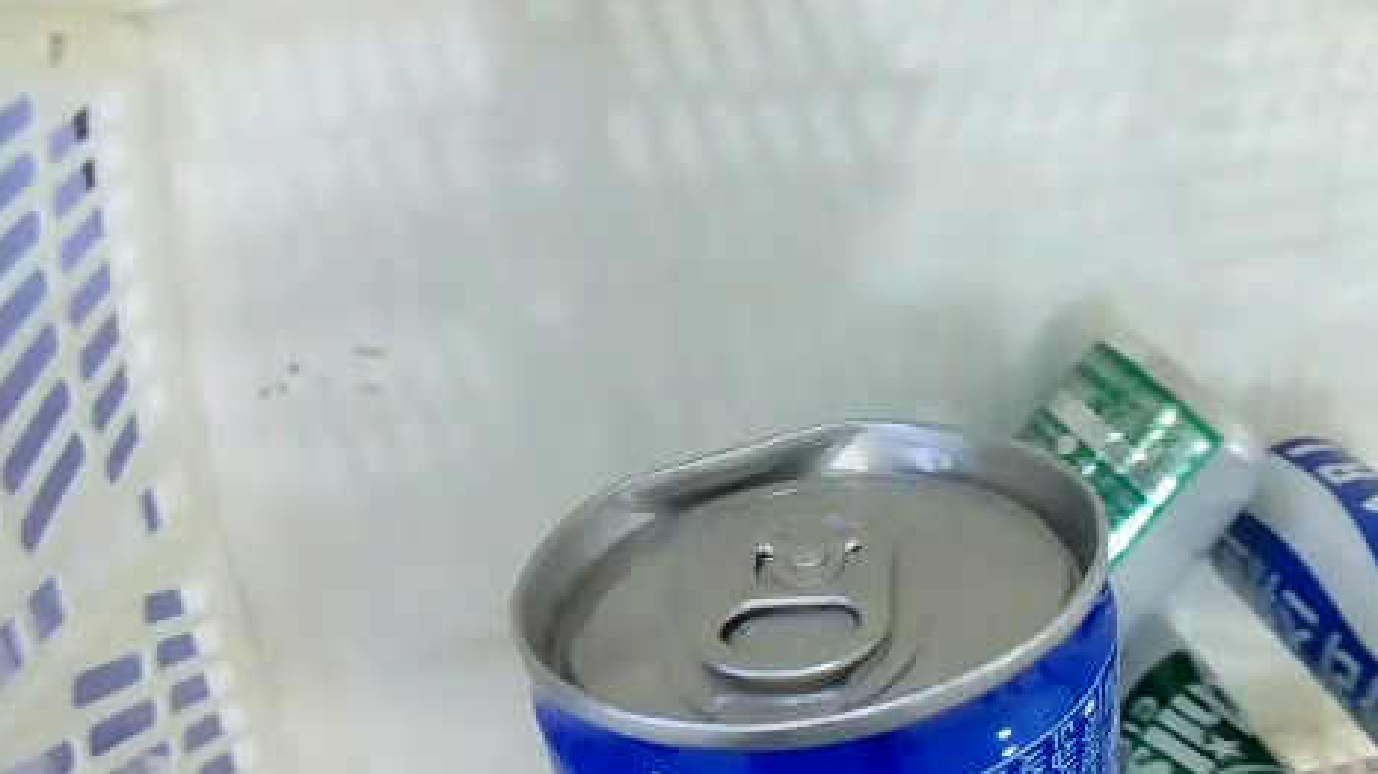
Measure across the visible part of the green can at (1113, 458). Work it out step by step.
Real size ≈ 5.1 cm
Edge pixels: (1046, 401), (1213, 544)
Apparent size = √((1213 − 1046)² + (544 − 401)²) = 220 px
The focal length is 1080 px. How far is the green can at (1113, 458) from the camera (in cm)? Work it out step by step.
Distance = focal length × real size / apparent size = 1080 × 5.1 / 220 = 25.0 cm
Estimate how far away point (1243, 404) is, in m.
0.28
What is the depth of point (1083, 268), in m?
0.26
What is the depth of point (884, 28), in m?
0.23
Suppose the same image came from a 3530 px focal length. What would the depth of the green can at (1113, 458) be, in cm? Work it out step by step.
Distance = focal length × real size / apparent size = 3530 × 5.1 / 220 = 81.8 cm
